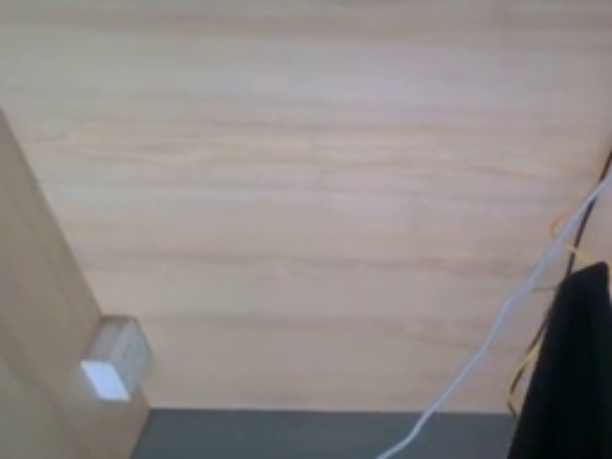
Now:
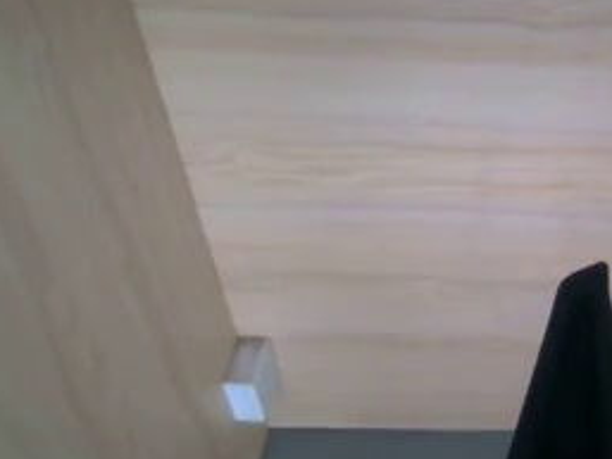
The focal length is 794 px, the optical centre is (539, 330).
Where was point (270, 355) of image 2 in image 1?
[136, 334]
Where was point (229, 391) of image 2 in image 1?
[88, 369]
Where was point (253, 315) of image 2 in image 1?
[114, 294]
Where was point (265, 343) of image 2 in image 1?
[130, 322]
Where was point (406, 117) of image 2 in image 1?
[228, 94]
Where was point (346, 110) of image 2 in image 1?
[167, 86]
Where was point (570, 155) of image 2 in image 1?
[398, 133]
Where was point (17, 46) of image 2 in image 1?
out of view
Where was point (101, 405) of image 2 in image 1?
out of view
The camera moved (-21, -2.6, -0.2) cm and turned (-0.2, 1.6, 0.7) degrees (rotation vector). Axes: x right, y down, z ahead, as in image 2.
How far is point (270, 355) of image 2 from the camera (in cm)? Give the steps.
Match in image 1: (136, 334)
Lens distortion: small
Corrected for the turn = (136, 334) rotated by (0.2, -1.6, -0.7) degrees = (108, 336)
Shift in x = 108 − 270 = -162 px
Pixels from centre = 108 − 539 = -431 px
Depth = (focal length × move right − pixels from centre × move ahead) ÷ shift = (794 × (-21) − (-431) × (-0.2)) ÷ (-162) = (-16674 − 86.2) ÷ (-162) = -16760.2 ÷ (-162) = 103.5 cm
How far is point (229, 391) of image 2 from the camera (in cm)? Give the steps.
Match in image 1: (88, 369)
Lens distortion: small
Corrected for the turn = (88, 369) rotated by (0.2, -1.6, -0.7) degrees = (59, 373)
Shift in x = 59 − 229 = -170 px
Pixels from centre = 59 − 539 = -480 px
Depth = (focal length × move right − pixels from centre × move ahead) ÷ shift = (794 × (-21) − (-480) × (-0.2)) ÷ (-170) = (-16674 − 96) ÷ (-170) = -16770 ÷ (-170) = 98.6 cm
